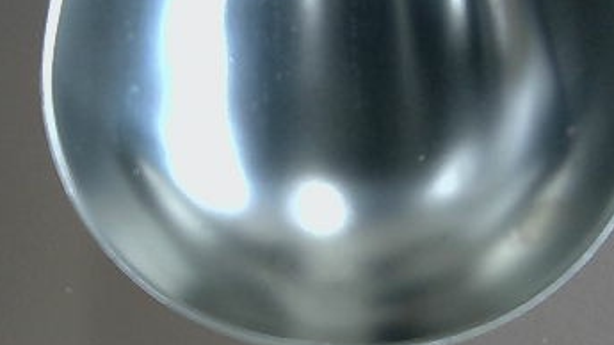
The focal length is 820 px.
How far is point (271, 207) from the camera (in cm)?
13.3
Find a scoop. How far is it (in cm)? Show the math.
Position in the image: (353, 57)
Edge pixels: (95, 236), (605, 236)
Apparent size = 605 - 95 = 510 px
Physical size ≈ 8.3 cm
Depth = focal length × physical size / apparent size = 820 × 8.3 / 510 = 13.3 cm
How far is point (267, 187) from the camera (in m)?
0.133
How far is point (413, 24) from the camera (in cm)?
13.8
